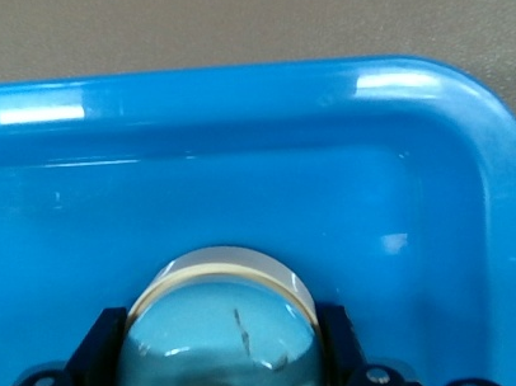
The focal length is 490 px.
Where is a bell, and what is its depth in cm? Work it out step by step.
Position in the image: (223, 351)
Endpoints: (121, 348), (322, 348)
Size in pixels = 322 - 121 = 201 px
Actual size: about 5.3 cm
Depth = focal length * actual size / size in pixels = 490 * 5.3 / 201 = 12.9 cm
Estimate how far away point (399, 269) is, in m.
0.153
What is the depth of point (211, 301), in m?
0.127
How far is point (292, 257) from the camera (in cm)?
15.5
